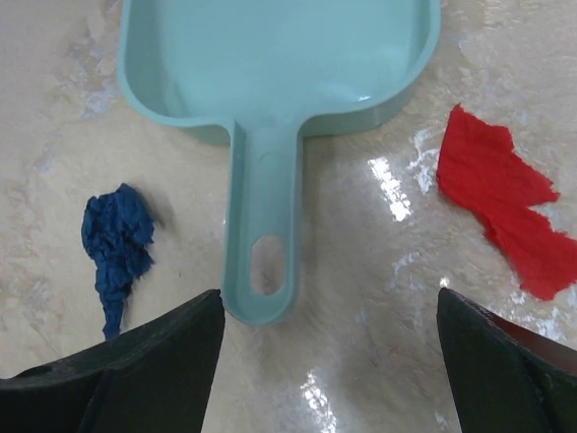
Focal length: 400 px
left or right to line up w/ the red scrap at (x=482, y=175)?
right
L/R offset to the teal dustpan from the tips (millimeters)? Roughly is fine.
left by 28
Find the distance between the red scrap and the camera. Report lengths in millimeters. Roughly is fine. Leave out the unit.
171
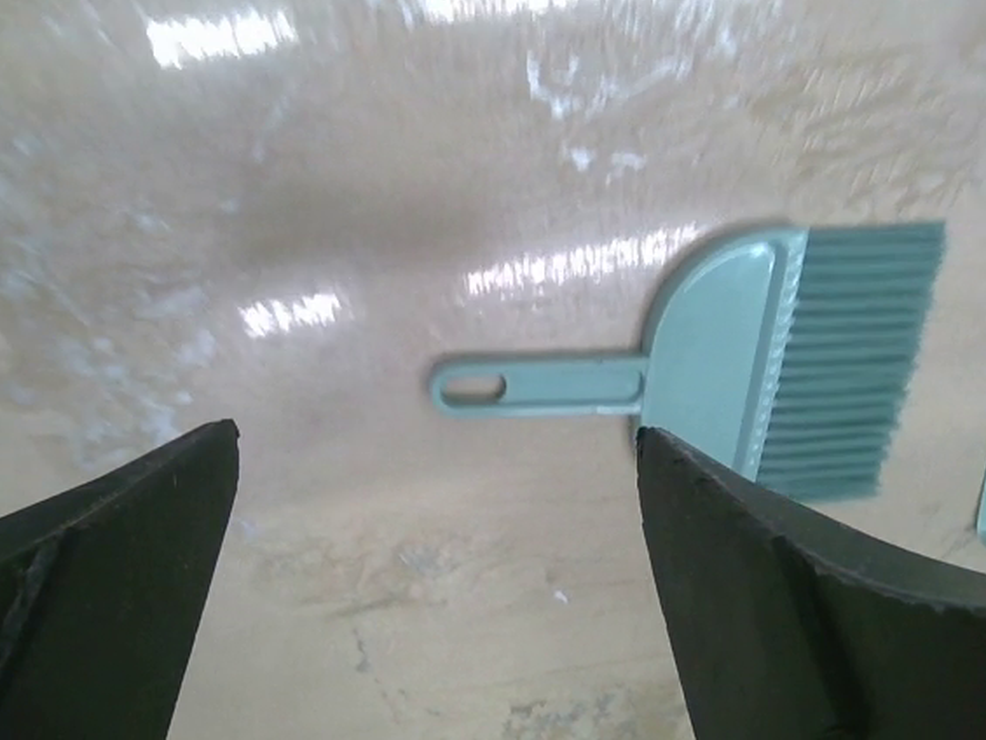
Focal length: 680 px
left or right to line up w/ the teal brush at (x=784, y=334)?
right
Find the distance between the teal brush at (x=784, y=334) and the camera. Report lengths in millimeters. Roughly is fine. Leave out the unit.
261
